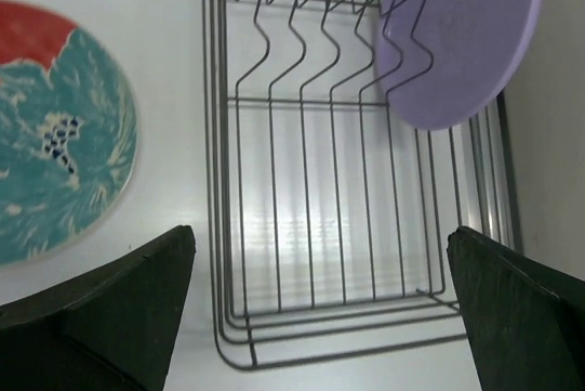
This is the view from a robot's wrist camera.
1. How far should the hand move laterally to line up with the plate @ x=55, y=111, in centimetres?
About 22.0 cm left.
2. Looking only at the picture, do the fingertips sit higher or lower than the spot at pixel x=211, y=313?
In the picture, the fingertips appear higher than the spot at pixel x=211, y=313.
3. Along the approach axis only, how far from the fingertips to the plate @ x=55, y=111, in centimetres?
Something like 18.6 cm.
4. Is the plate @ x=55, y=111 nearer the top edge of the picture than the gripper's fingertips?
Yes.
